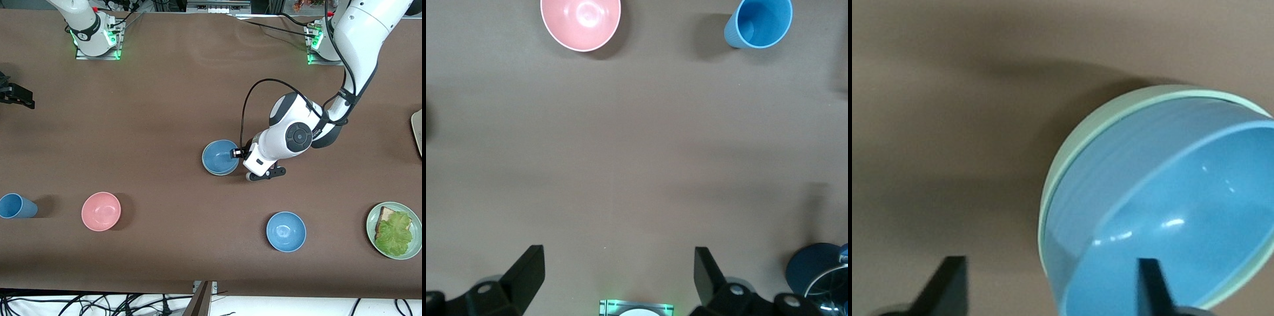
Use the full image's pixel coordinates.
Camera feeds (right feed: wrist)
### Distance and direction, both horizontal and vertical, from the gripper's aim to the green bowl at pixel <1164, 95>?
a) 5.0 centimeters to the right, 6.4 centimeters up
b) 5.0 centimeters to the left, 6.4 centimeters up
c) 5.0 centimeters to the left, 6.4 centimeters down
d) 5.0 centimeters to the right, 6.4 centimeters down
a) 5.0 centimeters to the right, 6.4 centimeters up

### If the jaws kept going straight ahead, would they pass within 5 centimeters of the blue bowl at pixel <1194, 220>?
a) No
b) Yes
a) No

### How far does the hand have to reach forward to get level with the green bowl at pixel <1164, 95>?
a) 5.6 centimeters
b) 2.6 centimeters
a) 5.6 centimeters

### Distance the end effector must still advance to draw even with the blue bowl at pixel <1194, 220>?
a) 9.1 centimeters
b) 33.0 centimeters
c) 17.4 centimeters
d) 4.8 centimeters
a) 9.1 centimeters

